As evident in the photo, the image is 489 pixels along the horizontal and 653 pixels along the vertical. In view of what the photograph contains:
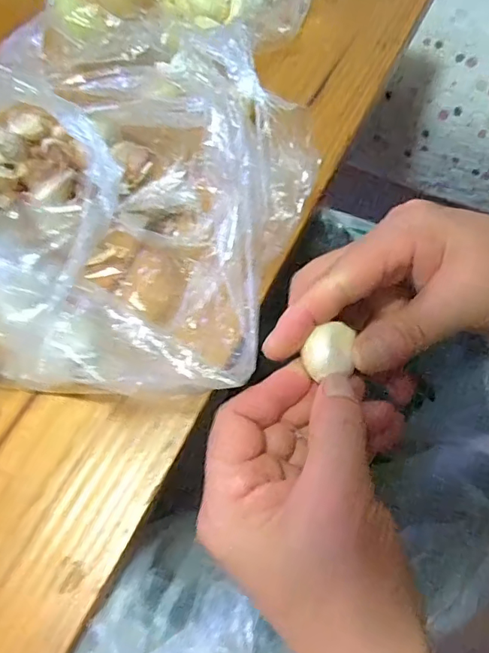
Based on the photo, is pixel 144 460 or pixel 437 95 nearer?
pixel 144 460

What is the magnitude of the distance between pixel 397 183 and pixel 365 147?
0.06 metres

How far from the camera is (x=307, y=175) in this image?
24.1 cm

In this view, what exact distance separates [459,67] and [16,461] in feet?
1.73

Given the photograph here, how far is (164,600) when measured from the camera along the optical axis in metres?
0.23

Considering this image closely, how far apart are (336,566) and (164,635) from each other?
10.6 centimetres

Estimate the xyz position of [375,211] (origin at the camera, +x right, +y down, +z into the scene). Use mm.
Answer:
(174, -146, 630)

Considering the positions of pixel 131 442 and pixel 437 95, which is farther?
pixel 437 95

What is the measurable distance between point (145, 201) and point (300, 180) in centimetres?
9.3

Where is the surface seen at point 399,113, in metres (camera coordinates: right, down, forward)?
(0.169, -0.226, 0.524)

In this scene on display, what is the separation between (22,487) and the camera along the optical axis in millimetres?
237

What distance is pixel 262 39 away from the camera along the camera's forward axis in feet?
1.07

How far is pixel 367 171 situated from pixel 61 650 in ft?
1.81

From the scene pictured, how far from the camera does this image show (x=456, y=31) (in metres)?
0.51

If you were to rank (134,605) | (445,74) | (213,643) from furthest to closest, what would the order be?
(445,74) > (134,605) > (213,643)

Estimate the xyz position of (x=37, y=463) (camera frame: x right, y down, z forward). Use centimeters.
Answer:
(-9.5, 6.6, 24.1)

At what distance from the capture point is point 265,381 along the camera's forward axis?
0.671 feet

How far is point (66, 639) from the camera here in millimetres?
210

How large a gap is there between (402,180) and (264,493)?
19.98 inches

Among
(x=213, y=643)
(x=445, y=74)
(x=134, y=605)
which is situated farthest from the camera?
(x=445, y=74)

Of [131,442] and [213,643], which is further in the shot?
[131,442]

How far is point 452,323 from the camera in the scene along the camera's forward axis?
0.20 m

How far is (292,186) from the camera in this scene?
24.3cm
